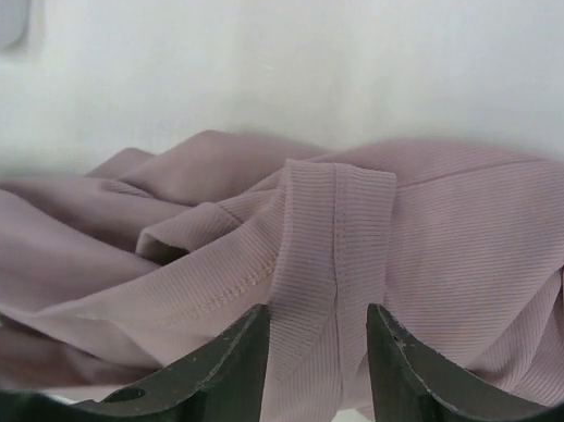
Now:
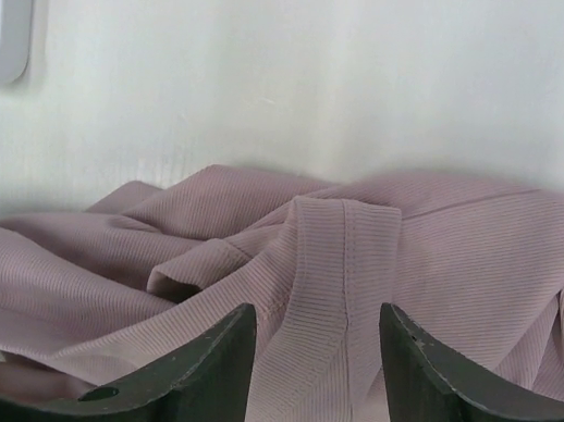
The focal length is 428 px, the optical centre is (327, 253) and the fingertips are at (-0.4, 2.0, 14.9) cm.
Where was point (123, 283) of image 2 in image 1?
[113, 244]
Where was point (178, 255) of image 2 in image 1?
[168, 218]
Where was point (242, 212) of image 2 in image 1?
[236, 177]
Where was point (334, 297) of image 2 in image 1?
[323, 262]
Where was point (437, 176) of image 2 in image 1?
[437, 143]
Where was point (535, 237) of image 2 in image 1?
[537, 208]
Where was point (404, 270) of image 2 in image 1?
[398, 237]
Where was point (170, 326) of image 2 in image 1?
[155, 288]
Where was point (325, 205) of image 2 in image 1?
[315, 168]
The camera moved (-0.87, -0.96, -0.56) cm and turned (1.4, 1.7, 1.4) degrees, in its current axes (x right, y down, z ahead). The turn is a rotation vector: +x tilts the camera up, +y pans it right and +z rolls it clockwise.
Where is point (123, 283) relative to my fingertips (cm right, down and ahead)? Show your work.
In image 1: (113, 244)
Lens distortion: small
With the camera's turn undone = (113, 244) rotated by (-1.4, -1.7, -1.4) degrees = (97, 260)
Shift in x = 97 − 123 = -26 px
Pixels from centre = 97 − 327 = -230 px
Depth = (focal length × move right − pixels from centre × move ahead) / shift = (428 × (-0.87) − (-230) × (-0.56)) / (-26) = (-372.36 − 128.8) / (-26) = -501.16 / (-26) = 19.3 cm
Right of the camera = (x − centre x) × depth / focal length = (123 − 327) × 19.3 / 428 = -9.2 cm
Down from the camera = (y − centre y) × depth / focal length = (283 − 253) × 19.3 / 428 = 1.4 cm
From the fingertips = (right, down, depth) − fingertips = (-9.2, 1.4, 19.3) − (-0.4, 2.0, 14.9) = (-8.8, -0.6, 4.4) cm
Between the fingers? no
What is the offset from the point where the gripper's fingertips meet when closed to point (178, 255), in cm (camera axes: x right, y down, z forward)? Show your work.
In image 1: (168, 218)
Lens distortion: small
With the camera's turn undone = (168, 218) rotated by (-1.4, -1.7, -1.4) degrees = (153, 232)
Shift in x = 153 − 178 = -25 px
Pixels from centre = 153 − 327 = -174 px
Depth = (focal length × move right − pixels from centre × move ahead) / shift = (428 × (-0.87) − (-174) × (-0.56)) / (-25) = (-372.36 − 97.44) / (-25) = -469.8 / (-25) = 18.8 cm
Right of the camera = (x − centre x) × depth / focal length = (178 − 327) × 18.8 / 428 = -6.5 cm
Down from the camera = (y − centre y) × depth / focal length = (255 − 253) × 18.8 / 428 = 0.1 cm
From the fingertips = (right, down, depth) − fingertips = (-6.5, 0.1, 18.8) − (-0.4, 2.0, 14.9) = (-6.1, -1.9, 3.9) cm
Between the fingers? no
